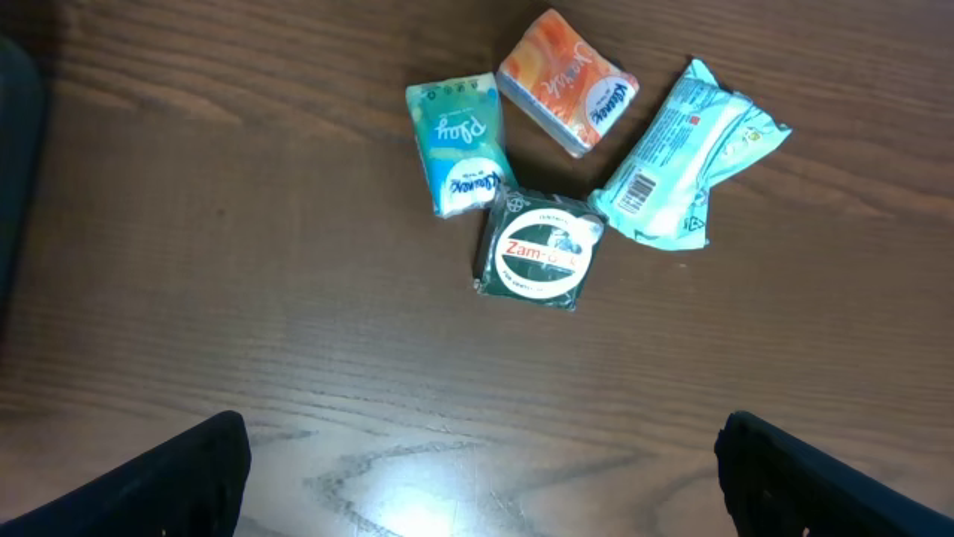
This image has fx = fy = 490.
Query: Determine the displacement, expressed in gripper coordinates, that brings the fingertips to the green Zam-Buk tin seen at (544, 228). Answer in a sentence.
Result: Move the gripper 1.4 in right, 1.1 in down and 7.3 in forward.
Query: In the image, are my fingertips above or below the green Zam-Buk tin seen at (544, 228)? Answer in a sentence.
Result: The fingertips appear below the green Zam-Buk tin seen at (544, 228) in the image.
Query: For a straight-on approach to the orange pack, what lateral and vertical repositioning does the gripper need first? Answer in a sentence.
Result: The horizontal and vertical correction to target the orange pack is 1.8 in right and 1.9 in up.
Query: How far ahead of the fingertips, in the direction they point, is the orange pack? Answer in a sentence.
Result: Looking down the gripper's axis, the fingertips are behind the orange pack by 9.2 in.
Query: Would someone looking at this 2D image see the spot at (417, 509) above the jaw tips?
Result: No.
